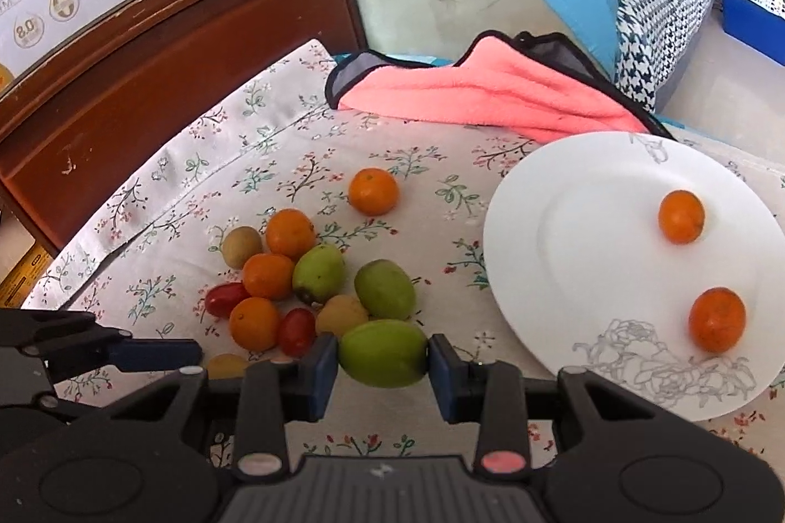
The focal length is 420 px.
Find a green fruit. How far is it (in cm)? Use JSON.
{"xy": [384, 354], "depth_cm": 13.4}
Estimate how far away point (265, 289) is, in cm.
22.7
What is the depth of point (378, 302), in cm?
20.6
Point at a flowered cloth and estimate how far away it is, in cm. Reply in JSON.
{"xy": [270, 148], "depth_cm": 37.2}
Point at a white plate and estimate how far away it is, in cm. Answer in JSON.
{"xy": [588, 282], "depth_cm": 20.1}
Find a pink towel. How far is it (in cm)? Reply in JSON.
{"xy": [498, 85], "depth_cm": 30.7}
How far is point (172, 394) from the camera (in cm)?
7.8
